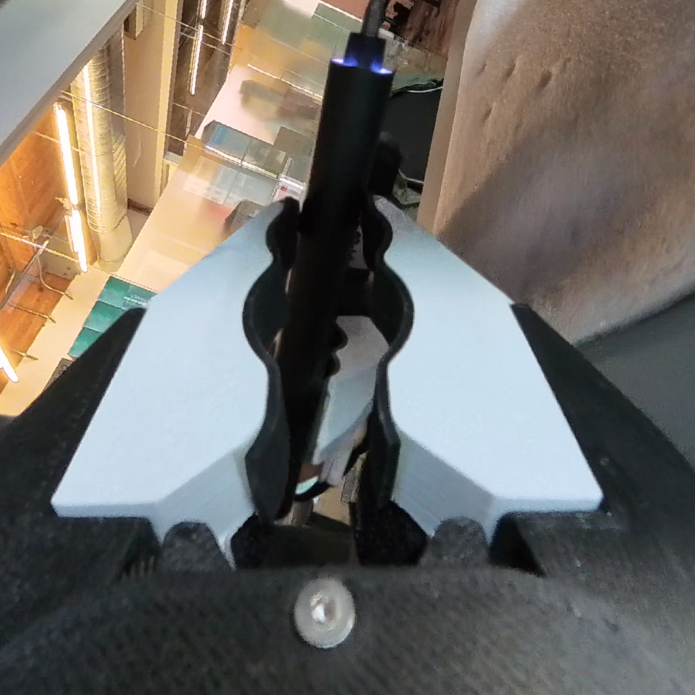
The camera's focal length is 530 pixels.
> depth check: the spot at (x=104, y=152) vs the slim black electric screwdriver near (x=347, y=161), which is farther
The spot at (x=104, y=152)
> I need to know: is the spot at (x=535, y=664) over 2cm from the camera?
Yes
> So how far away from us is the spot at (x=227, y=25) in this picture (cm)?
About 326.8cm
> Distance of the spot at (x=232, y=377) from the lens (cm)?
About 8.2cm
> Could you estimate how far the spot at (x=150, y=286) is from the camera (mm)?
About 2498mm
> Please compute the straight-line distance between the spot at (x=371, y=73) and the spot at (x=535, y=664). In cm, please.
About 10.7cm
